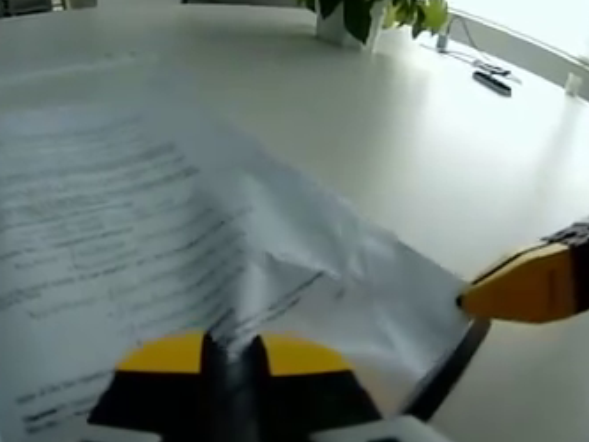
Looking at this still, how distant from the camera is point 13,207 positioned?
146mm

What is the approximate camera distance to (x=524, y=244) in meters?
0.233

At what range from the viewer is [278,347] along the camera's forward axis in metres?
0.106

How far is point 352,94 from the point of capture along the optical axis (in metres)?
0.423

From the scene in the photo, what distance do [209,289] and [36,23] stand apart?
77.0 cm

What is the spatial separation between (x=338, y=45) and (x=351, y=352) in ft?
2.276

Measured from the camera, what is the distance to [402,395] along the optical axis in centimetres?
12.4

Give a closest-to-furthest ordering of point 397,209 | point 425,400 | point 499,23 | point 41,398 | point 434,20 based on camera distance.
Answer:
point 41,398, point 425,400, point 397,209, point 434,20, point 499,23

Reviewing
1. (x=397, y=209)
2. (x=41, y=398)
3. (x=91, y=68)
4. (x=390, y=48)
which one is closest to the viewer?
(x=41, y=398)

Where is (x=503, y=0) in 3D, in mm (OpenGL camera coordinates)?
(1291, 1186, -1648)

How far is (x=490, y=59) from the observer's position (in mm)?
1316

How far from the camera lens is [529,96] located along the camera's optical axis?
30.46 inches

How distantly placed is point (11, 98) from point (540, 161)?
58.9cm

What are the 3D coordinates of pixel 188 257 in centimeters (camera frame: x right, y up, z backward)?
(-4.5, -1.6, -15.6)

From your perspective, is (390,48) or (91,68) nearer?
(91,68)

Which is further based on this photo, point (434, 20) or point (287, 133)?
point (434, 20)

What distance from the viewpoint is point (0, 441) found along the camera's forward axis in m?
0.071

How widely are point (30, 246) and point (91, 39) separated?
0.491 meters

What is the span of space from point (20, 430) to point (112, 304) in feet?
0.200

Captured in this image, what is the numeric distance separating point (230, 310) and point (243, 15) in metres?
0.924

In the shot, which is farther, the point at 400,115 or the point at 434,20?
the point at 434,20

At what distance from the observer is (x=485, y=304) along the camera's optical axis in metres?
0.132

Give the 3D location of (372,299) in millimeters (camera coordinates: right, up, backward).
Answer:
(33, -34, -154)
